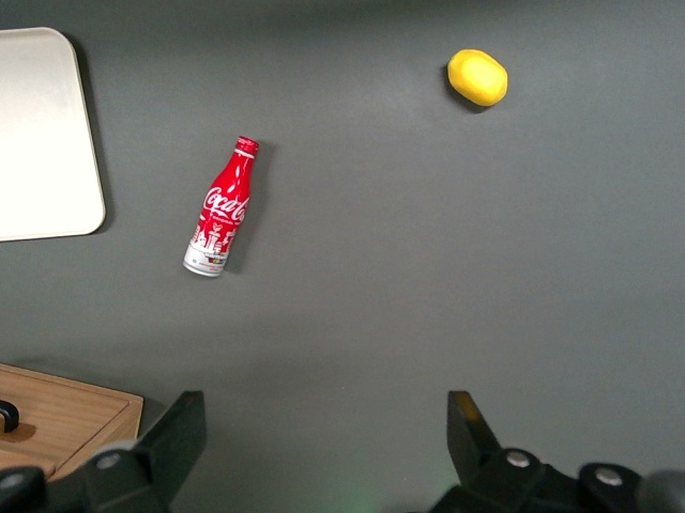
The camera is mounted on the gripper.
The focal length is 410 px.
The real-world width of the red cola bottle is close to 2.2 inches.
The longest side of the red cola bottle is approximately 7.7 inches.
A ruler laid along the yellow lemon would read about 3.4 inches.
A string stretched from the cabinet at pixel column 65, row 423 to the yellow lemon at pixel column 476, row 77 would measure 27.4 inches.
